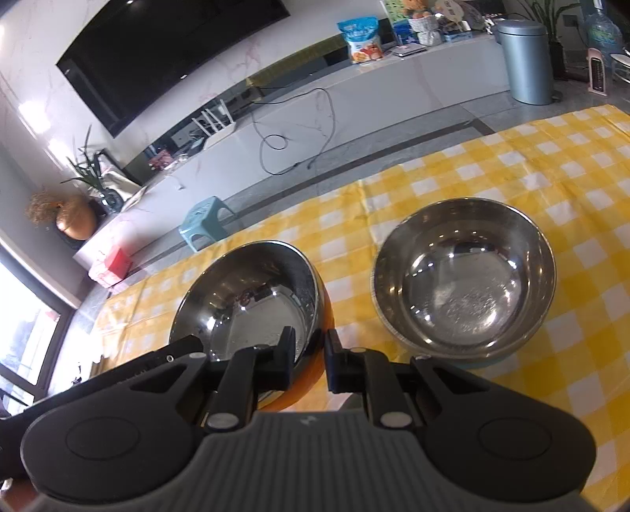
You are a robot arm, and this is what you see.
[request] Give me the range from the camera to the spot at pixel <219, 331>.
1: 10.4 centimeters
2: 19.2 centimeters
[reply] 2
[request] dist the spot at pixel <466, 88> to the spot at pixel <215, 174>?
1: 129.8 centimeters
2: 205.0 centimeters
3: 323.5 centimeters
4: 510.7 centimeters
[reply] 1
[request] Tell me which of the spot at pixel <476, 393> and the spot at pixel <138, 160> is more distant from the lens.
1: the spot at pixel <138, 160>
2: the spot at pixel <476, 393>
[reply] 1
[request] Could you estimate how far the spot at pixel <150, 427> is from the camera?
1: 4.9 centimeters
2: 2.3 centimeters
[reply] 1
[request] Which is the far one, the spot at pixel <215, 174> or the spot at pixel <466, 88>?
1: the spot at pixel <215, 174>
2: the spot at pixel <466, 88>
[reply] 1
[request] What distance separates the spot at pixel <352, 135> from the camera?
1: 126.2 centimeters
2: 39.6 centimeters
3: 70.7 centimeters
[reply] 1
